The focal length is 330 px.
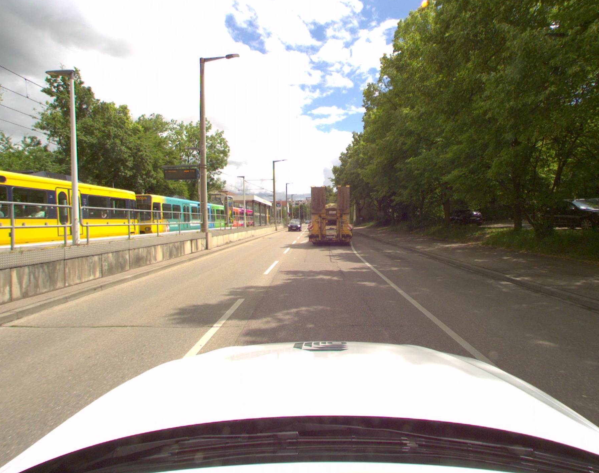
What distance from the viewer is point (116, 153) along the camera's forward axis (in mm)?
25025

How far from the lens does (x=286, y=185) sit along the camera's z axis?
7155 centimetres

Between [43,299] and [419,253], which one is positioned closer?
[43,299]

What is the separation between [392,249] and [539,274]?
8.54m

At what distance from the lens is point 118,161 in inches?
1102

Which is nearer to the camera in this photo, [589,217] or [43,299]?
[43,299]

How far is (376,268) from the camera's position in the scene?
10.1 meters

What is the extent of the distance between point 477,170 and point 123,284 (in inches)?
462

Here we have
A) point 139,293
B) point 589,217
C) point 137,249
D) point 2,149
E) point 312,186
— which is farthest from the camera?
point 2,149

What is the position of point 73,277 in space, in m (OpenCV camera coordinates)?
(-4.95, 0.87, 7.48)

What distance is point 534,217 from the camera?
12456mm

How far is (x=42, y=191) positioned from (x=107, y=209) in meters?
7.10

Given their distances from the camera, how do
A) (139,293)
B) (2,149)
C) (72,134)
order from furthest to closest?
(2,149)
(72,134)
(139,293)

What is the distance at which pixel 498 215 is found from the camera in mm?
28880

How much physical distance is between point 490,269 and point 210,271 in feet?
26.3

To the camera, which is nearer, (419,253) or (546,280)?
(546,280)

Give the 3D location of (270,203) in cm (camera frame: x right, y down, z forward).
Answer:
(-337, -392, 3890)

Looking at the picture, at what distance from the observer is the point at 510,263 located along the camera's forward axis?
371 inches

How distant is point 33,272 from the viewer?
6.43 metres

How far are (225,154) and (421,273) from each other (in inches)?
1801

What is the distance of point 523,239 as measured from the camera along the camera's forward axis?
12.5 meters

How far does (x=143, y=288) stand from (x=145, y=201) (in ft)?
55.1

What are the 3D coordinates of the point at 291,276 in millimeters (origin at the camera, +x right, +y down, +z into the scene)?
(-207, 1053, 8917)
